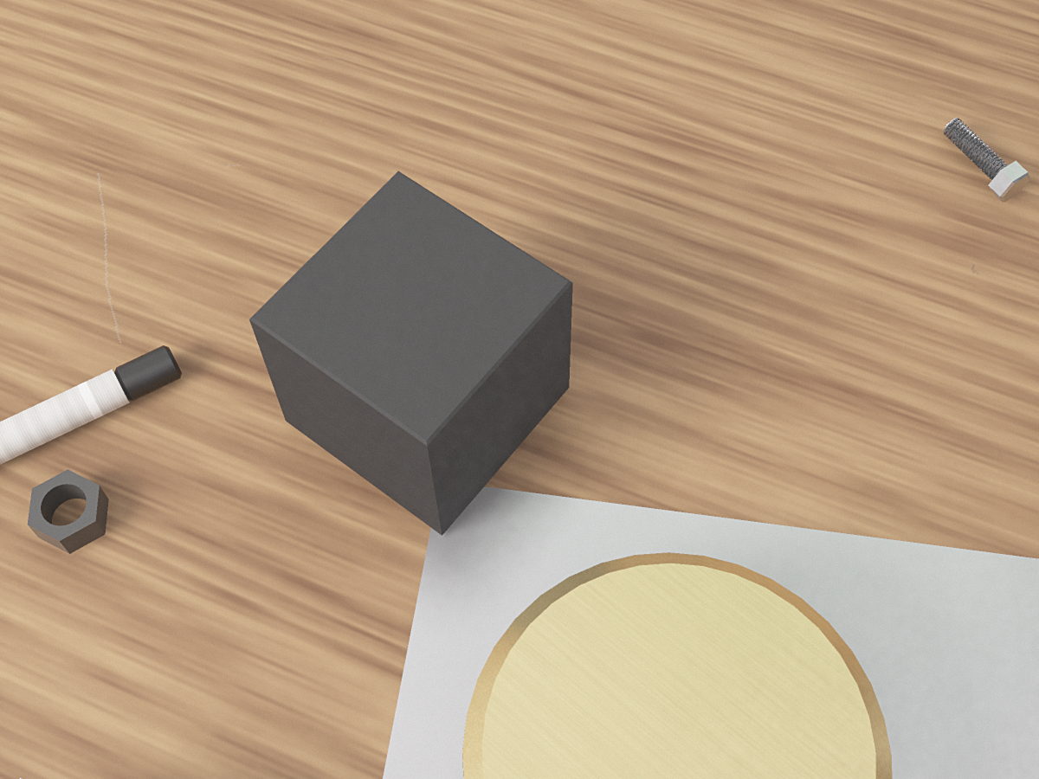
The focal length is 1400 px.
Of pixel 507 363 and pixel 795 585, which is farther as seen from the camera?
pixel 795 585

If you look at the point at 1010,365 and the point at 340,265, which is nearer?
the point at 340,265

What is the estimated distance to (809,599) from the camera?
32.5 centimetres

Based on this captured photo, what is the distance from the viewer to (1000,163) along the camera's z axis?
1.232ft

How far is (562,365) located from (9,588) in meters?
0.141

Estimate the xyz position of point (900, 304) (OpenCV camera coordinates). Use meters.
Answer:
(0.099, -0.022, 0.364)

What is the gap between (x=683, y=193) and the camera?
1.252 ft

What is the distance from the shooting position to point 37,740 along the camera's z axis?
313mm

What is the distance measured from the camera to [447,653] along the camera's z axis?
32.0 centimetres

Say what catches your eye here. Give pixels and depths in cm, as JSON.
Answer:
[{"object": "block", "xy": [418, 349], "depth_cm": 30.0}]

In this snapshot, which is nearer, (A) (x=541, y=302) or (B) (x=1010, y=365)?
(A) (x=541, y=302)

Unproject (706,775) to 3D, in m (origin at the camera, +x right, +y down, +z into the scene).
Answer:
(0.036, 0.075, 0.272)

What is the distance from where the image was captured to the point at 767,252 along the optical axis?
0.372 m

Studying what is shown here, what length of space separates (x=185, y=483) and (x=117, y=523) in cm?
1.9

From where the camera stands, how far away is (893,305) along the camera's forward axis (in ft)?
1.193

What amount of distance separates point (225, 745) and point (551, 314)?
0.120 m

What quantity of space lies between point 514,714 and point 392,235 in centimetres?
10.9

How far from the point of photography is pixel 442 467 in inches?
12.02
